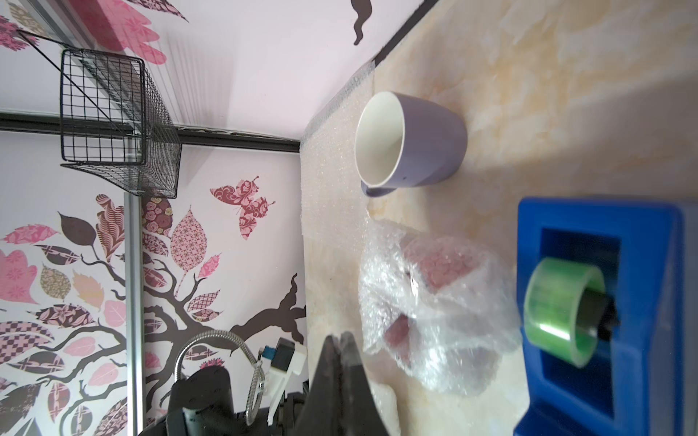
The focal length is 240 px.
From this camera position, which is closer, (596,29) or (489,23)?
(596,29)

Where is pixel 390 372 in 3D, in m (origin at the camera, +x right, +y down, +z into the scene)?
(0.076, 0.228, 0.368)

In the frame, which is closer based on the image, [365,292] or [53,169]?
[365,292]

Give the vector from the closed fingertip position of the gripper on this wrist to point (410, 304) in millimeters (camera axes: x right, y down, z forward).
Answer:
(55, 19, 100)

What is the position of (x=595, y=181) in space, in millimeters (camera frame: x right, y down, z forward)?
(170, -18, 162)

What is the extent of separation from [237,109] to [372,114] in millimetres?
473

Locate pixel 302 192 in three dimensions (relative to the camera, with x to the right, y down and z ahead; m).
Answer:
(-0.119, -0.051, 0.755)

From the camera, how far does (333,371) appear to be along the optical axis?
0.241ft

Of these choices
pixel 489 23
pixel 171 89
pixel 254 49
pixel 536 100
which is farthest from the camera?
pixel 171 89

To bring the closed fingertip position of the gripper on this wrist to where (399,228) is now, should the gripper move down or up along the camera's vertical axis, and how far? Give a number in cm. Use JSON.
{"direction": "up", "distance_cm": 3.6}

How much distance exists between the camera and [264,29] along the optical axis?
0.38 metres

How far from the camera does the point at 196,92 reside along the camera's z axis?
528mm

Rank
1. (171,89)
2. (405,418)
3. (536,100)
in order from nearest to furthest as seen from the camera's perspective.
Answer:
(536,100) < (405,418) < (171,89)

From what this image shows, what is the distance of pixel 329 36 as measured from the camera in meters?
0.40

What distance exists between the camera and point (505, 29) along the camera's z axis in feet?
0.70

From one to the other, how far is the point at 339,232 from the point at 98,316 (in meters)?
0.62

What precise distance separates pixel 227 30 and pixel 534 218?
45.5 centimetres

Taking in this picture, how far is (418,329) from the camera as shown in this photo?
0.589 feet

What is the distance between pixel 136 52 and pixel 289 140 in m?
0.45

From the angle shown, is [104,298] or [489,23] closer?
[489,23]

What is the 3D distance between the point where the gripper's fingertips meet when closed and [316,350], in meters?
0.66

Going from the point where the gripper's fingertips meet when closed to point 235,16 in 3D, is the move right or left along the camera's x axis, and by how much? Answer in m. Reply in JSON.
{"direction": "left", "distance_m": 0.154}

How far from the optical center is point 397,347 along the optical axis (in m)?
0.22

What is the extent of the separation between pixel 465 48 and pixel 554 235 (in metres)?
0.20

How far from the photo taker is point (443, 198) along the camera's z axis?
277mm

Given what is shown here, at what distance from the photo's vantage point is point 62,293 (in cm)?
56.8

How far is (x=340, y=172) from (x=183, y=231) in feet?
1.61
